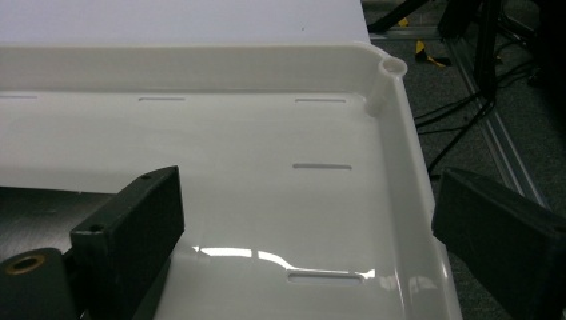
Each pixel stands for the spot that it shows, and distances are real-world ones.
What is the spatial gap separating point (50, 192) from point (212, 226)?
9.6cm

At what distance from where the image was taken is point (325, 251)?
148mm

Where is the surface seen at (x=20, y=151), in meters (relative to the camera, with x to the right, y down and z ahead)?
(-0.174, -0.006, 0.192)

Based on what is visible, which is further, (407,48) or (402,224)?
(407,48)

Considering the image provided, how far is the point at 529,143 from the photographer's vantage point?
930 mm

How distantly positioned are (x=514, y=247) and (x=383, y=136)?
118mm

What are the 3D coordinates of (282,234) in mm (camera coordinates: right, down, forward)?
(0, 39, 154)

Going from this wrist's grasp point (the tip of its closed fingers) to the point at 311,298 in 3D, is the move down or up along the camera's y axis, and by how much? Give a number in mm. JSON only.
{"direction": "down", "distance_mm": 59}

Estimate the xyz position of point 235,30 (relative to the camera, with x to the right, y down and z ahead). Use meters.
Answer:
(-0.041, -0.114, 0.255)

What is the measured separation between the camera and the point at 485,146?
3.060 feet

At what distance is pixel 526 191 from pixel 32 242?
43.35 inches

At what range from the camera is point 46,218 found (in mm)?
154

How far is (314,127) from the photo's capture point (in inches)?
7.50

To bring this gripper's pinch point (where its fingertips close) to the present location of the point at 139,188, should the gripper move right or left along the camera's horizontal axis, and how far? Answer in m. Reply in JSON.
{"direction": "left", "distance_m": 0.047}

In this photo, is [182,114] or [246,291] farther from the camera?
[182,114]

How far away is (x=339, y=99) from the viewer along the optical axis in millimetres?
202

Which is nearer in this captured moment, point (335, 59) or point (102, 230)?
point (102, 230)

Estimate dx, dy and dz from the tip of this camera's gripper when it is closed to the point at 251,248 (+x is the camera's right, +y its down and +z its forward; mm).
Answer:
(-25, 40, 38)

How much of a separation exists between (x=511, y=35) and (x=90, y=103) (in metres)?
1.436

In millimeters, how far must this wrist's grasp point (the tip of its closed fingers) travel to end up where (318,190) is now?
56

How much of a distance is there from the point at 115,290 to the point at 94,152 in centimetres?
15.7

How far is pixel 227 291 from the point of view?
5.51 inches

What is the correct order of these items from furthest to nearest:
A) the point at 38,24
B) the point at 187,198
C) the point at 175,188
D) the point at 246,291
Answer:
the point at 38,24
the point at 187,198
the point at 246,291
the point at 175,188

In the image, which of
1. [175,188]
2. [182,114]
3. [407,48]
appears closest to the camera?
[175,188]

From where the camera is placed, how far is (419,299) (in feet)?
0.408

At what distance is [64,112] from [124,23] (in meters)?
0.111

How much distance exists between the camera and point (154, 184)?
7.9 cm
